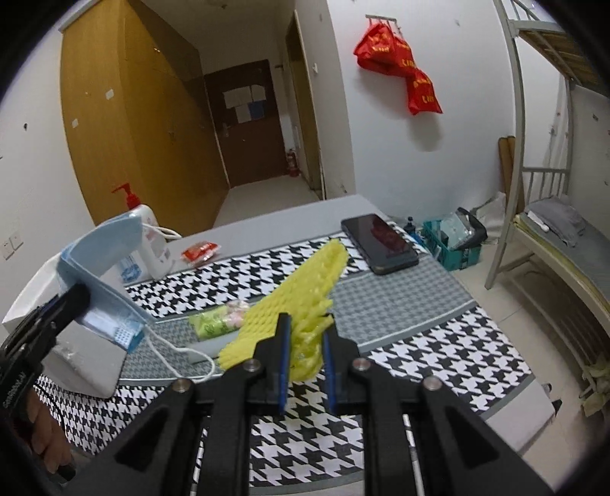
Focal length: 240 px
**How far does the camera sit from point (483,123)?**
~1138 millimetres

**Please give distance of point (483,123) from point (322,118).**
~1284 millimetres

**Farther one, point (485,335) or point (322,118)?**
point (322,118)

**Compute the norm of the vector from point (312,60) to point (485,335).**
~1962 millimetres

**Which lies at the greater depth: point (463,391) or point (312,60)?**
point (312,60)

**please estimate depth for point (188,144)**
~1995 millimetres

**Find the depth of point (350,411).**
~67 millimetres

